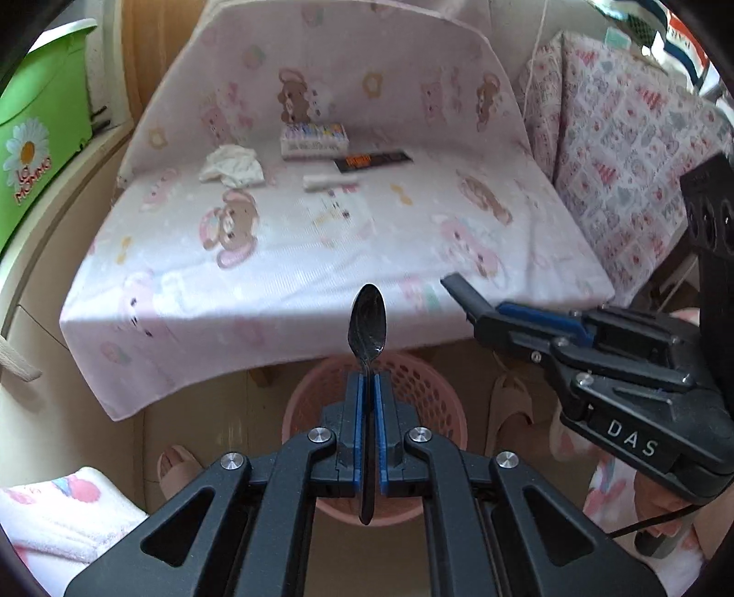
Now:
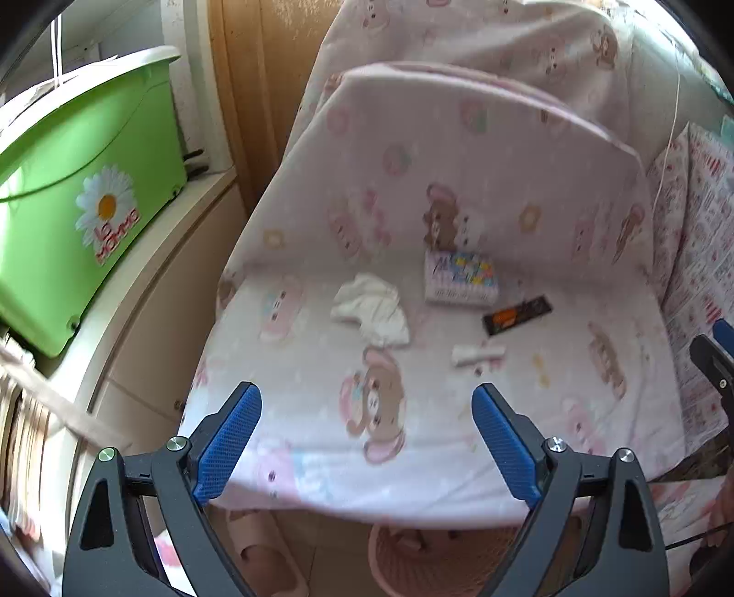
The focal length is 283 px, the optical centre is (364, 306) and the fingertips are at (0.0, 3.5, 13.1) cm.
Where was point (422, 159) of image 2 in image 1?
[274, 52]
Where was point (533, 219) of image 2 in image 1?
[376, 84]
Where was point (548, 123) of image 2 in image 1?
[377, 10]
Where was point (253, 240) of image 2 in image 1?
[140, 143]
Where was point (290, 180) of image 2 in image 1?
[170, 85]
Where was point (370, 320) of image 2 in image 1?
[231, 172]
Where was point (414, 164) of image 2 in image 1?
[267, 58]
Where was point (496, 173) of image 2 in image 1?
[335, 52]
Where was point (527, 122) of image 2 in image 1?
[359, 12]
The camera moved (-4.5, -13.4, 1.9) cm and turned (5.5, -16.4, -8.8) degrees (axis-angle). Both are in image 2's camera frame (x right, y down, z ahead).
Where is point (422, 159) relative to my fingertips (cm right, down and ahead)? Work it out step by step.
Same point in image 1: (274, 52)
Lens distortion: too large to triangulate
Estimated depth ≈ 22.3 cm
Right of the camera ≈ 5.1 cm
Down from the camera ≈ -13.1 cm
Offset = (right, down, depth) - fingertips = (5.1, -13.1, 22.3) - (0.0, 3.5, 13.1) = (5.1, -16.6, 9.2) cm
Between the fingers? no
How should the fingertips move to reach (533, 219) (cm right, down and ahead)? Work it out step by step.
Same point in image 1: (376, 84)
Lens distortion: too large to triangulate
Estimated depth ≈ 23.7 cm
Right of the camera ≈ 16.9 cm
Down from the camera ≈ -8.8 cm
Offset = (right, down, depth) - fingertips = (16.9, -8.8, 23.7) - (0.0, 3.5, 13.1) = (16.9, -12.3, 10.6) cm
Between the fingers? no
